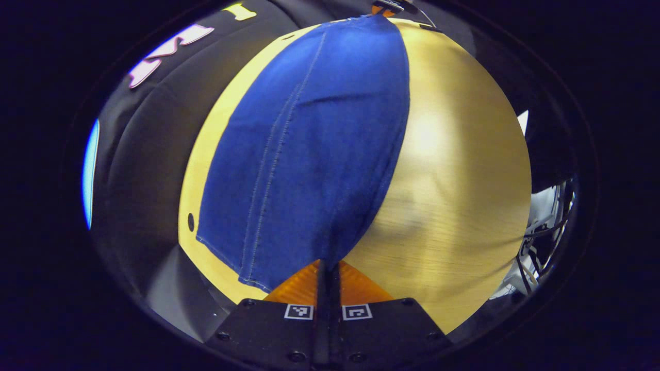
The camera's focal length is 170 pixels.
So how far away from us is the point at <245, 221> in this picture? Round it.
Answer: The camera is 21 centimetres from the point at <245, 221>.
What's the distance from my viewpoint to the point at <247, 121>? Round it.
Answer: It's 24 centimetres away.
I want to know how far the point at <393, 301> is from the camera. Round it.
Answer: About 7 centimetres from the camera.
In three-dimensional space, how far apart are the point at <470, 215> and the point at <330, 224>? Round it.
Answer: Just about 15 centimetres.
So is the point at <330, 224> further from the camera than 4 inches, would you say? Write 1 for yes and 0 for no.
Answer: 1
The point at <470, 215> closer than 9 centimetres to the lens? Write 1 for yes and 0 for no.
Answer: 0
